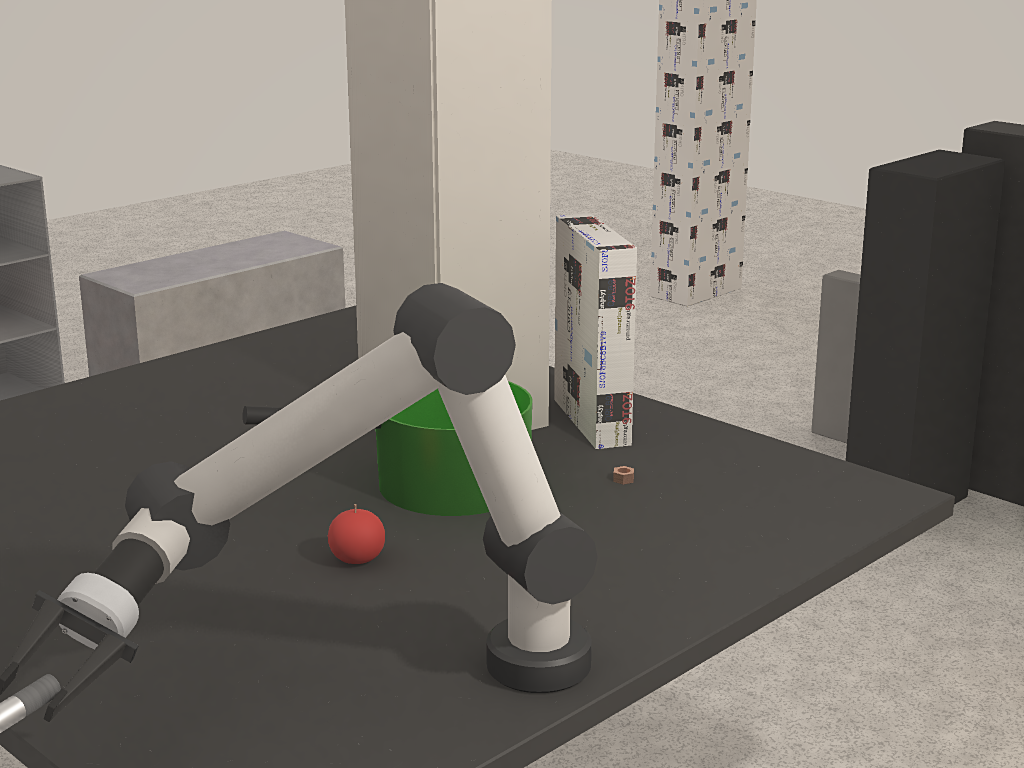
Input: depth of the nut at 623,475
Round it.
Output: 1.9 m
Input: depth of the spot at 102,592
Round it.
Output: 1.3 m
Input: depth of the box at 595,328
Round it.
Output: 2.0 m
